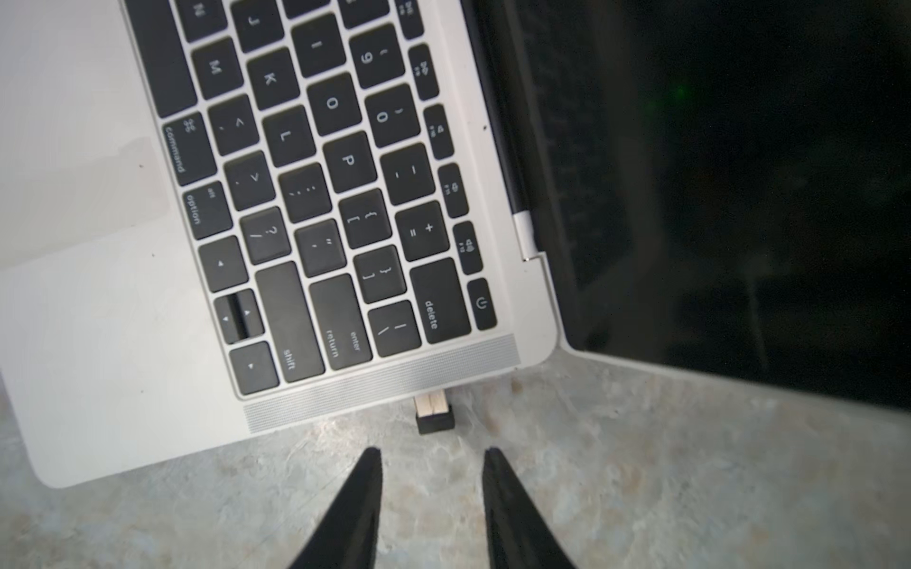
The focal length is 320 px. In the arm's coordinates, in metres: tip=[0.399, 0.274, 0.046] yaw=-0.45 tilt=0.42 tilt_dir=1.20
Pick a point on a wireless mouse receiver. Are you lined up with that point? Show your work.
Wireless mouse receiver: pixel (435, 416)
Going straight down, the gripper lands at: (440, 420)
Gap right in the picture ≈ -0.002 m
Gap up in the picture ≈ 0.002 m
Picture right, in the arm's axes = (cos(yaw), sin(yaw)) = (cos(-0.45), sin(-0.45)) = (0.900, -0.435)
Picture up, in the arm's axes = (-sin(yaw), cos(yaw)) = (0.435, 0.900)
Move = gap right × picture right + gap up × picture up = -0.002 × (0.900, -0.435) + 0.002 × (0.435, 0.900) = (-0.001, 0.003) m
Target = tip + move = (0.399, 0.274) + (-0.001, 0.003) = (0.398, 0.277) m
Distance to move = √((-0.001)² + 0.003²) = 0.003 m
Lined up (within 0.02 m)? 0.003 < 0.02, so yes
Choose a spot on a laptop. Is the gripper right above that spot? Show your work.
Laptop: pixel (98, 295)
Going straight down, the gripper lands at: (440, 420)
Gap right in the picture ≈ -0.131 m
Gap up in the picture ≈ 0.046 m
Picture right, in the arm's axes = (cos(yaw), sin(yaw)) = (cos(-0.45), sin(-0.45)) = (0.900, -0.435)
Picture up, in the arm's axes = (-sin(yaw), cos(yaw)) = (0.435, 0.900)
Move = gap right × picture right + gap up × picture up = -0.131 × (0.900, -0.435) + 0.046 × (0.435, 0.900) = (-0.098, 0.098) m
Target = tip + move = (0.399, 0.274) + (-0.098, 0.098) = (0.301, 0.372) m
Distance to move = √((-0.098)² + 0.098²) = 0.139 m
Lined up (within 0.02 m)? 0.139 ≥ 0.02, so no
